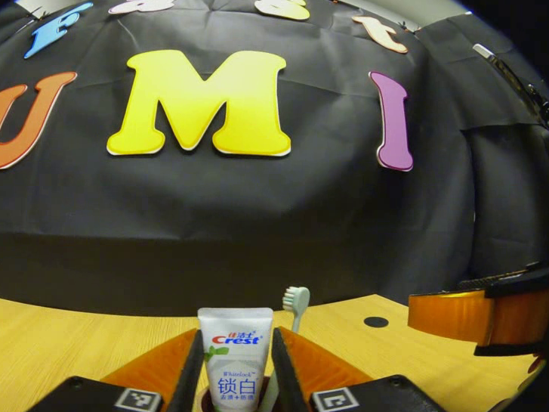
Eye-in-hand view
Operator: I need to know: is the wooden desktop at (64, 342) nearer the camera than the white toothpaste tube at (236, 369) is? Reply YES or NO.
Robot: NO.
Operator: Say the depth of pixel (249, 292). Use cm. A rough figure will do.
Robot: Roughly 40 centimeters from the viewpoint.
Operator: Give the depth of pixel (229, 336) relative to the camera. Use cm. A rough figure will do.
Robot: Pixel (229, 336) sits about 11 centimeters away.
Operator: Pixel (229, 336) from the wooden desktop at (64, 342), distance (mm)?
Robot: The distance is about 298 millimeters.
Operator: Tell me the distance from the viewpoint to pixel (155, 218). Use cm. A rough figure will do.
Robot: Estimated at 35 centimeters.
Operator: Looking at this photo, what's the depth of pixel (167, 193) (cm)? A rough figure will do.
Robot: Its depth is about 36 centimeters.
